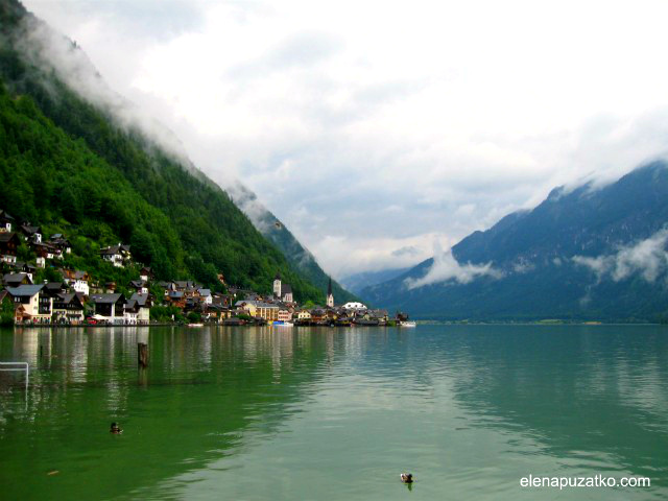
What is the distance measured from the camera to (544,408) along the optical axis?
39.8 metres

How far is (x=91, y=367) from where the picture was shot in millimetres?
57250

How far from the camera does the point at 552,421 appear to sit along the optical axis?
116 feet

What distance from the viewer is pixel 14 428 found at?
29.9 metres

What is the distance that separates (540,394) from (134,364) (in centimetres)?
3812

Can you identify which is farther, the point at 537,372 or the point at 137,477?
the point at 537,372

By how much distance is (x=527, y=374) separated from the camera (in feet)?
204

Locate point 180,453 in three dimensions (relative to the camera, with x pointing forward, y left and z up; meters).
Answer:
(26.36, 6.50, -8.57)

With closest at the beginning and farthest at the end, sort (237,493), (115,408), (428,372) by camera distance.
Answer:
(237,493) → (115,408) → (428,372)

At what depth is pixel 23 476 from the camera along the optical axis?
892 inches

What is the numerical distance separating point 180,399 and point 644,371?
50689 mm

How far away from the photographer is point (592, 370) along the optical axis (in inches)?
2655

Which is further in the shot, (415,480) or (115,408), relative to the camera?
(115,408)

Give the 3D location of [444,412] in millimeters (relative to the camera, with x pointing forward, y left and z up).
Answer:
(37531, -6622, -9760)

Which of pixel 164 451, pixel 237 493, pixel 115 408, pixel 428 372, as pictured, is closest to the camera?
pixel 237 493

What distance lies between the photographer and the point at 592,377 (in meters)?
59.4

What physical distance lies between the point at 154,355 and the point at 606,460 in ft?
189

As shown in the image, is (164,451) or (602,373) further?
(602,373)

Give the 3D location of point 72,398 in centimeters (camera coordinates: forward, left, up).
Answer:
(3878, 1625, -918)

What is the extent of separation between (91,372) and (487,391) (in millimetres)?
33148

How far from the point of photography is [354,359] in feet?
259

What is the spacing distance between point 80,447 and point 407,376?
120ft

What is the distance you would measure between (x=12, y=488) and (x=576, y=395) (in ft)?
126
